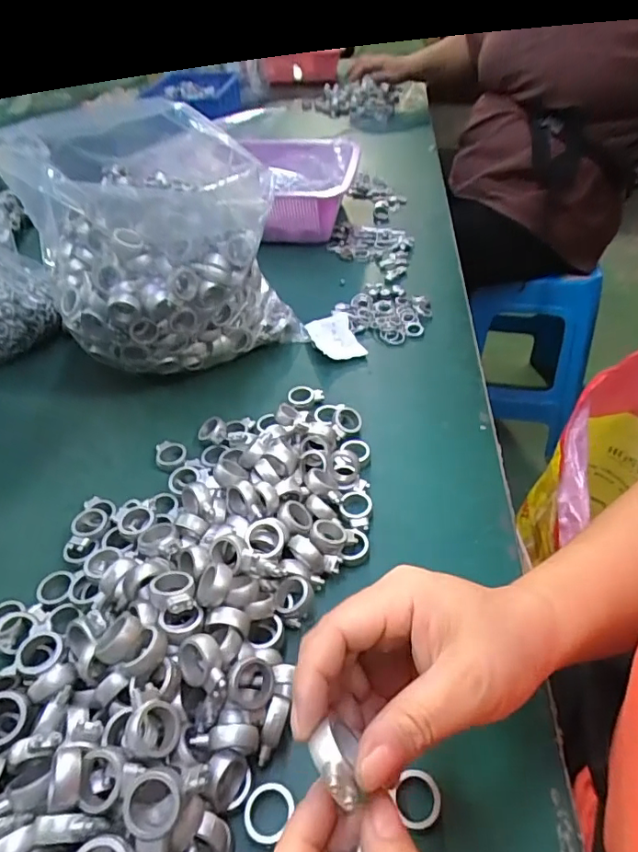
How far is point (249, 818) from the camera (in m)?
0.27
